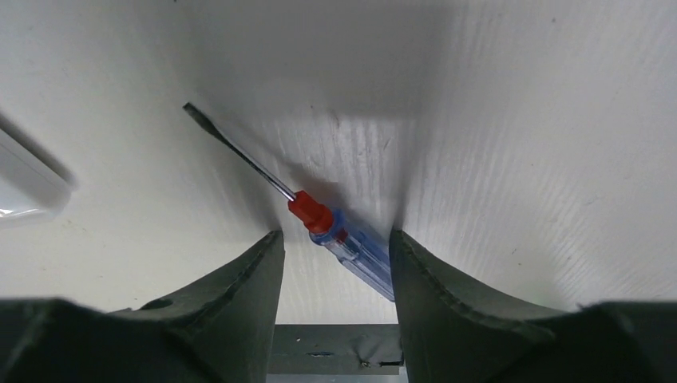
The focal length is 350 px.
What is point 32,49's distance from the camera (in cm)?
8.9

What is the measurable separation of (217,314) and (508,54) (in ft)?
0.30

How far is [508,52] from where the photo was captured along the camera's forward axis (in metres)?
0.09

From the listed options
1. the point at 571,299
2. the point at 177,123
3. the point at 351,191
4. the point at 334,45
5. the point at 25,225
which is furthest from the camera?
the point at 571,299

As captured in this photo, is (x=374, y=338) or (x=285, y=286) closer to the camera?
(x=285, y=286)

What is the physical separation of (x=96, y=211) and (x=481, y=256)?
0.17 metres

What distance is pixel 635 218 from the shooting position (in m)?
0.14

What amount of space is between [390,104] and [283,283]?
125 mm

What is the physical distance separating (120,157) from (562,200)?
0.527 feet

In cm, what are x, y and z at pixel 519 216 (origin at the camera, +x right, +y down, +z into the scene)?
(7.2, 0.9, 13.6)

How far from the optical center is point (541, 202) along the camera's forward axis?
12.9 centimetres

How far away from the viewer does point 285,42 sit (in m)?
0.09

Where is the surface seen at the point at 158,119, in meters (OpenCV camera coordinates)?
(-0.056, -0.023, 0.105)

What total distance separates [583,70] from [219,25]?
9.4 cm

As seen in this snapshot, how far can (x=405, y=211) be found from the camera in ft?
0.45

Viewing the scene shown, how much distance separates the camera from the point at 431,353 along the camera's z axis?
0.260 ft

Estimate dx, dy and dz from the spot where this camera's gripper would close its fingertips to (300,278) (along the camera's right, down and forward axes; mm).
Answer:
(-19, 26, 33)

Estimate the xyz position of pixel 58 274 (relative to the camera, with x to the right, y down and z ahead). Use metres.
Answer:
(-0.155, 0.044, 0.188)

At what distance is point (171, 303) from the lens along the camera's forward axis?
0.07 metres

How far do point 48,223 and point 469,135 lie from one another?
177 mm

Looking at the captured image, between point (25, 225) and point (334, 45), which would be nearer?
point (334, 45)

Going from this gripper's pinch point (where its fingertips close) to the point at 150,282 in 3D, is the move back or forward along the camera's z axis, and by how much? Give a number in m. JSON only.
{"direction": "forward", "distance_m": 0.043}

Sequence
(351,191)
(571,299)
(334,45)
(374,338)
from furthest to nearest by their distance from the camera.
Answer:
(374,338) > (571,299) > (351,191) > (334,45)

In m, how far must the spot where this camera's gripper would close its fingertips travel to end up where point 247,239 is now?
0.04

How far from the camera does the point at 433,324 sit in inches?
3.08

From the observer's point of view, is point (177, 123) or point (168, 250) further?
point (168, 250)

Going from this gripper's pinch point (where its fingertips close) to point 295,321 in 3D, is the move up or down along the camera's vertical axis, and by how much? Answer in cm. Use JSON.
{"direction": "down", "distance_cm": 6.8}
